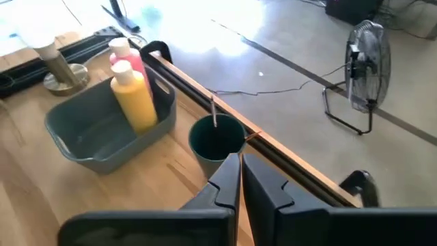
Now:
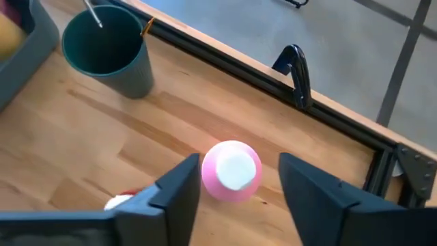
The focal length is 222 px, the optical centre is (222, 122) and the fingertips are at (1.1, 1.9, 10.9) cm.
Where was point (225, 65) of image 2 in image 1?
[298, 175]
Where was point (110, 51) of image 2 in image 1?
[212, 144]
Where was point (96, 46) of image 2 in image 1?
[206, 138]
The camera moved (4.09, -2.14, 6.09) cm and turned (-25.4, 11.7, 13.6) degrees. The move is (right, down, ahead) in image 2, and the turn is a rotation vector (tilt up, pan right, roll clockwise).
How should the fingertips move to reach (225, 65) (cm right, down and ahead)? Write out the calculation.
Match in image 1: (298, 175)
Lens distortion: small
Without the rotation = (298, 175) rotated by (25.4, -11.7, -13.6) degrees = (248, 62)
Disparity in x = 248 - 225 = 23 px
Pixels from centre = 248 - 222 = 26 px
Depth = (focal length * move right - pixels from centre * move ahead) / disparity = (222 * 4.09 - 26 * 6.09) / 23 = (907.98 - 158.34) / 23 = 749.64 / 23 = 32.6 cm
Right of the camera = (x - centre x) * depth / focal length = (225 - 222) * 32.6 / 222 = 0.4 cm
Down from the camera = (y - centre y) * depth / focal length = (65 - 122) * 32.6 / 222 = -8.4 cm
From the fingertips = (right, down, depth) - fingertips = (0.4, -8.4, 32.6) - (1.1, 1.9, 10.9) = (-0.7, -10.3, 21.7) cm
Between the fingers? no
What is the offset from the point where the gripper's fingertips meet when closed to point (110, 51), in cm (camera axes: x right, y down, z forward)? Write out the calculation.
Match in image 1: (212, 144)
Lens distortion: small
Without the rotation = (212, 144) rotated by (25.4, -11.7, -13.6) degrees = (157, 50)
Disparity in x = 157 - 110 = 47 px
Pixels from centre = 157 - 222 = -65 px
Depth = (focal length * move right - pixels from centre * move ahead) / disparity = (222 * 4.09 - (-65) * 6.09) / 47 = (907.98 - (-395.85)) / 47 = 1303.83 / 47 = 27.7 cm
Right of the camera ≈ -14.2 cm
Down from the camera ≈ -9.0 cm
From the fingertips = (right, down, depth) - fingertips = (-14.2, -9.0, 27.7) - (1.1, 1.9, 10.9) = (-15.3, -10.9, 16.8) cm
Between the fingers? no
